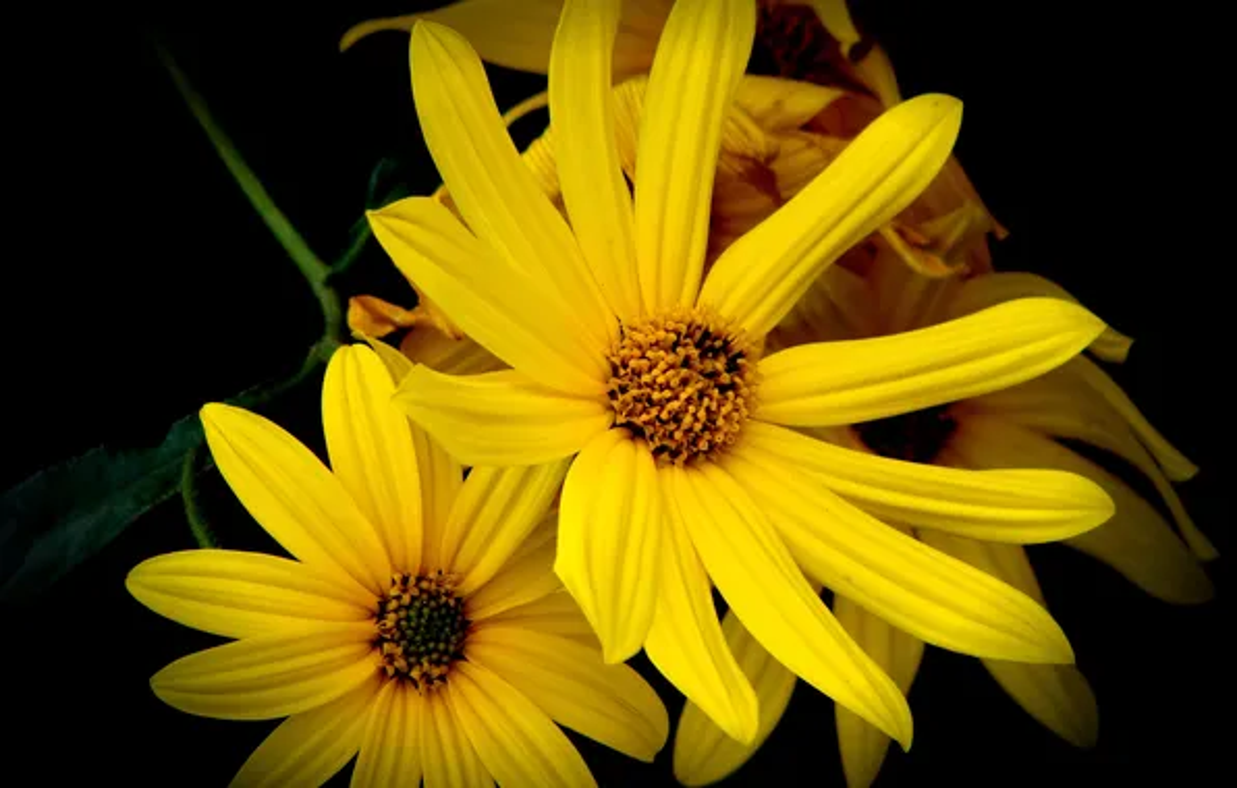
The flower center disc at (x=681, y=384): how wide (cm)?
1.5
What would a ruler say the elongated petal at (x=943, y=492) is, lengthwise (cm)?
3.7
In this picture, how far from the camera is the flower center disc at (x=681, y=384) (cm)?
22.1
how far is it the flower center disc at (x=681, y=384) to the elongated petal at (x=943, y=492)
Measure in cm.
2.8
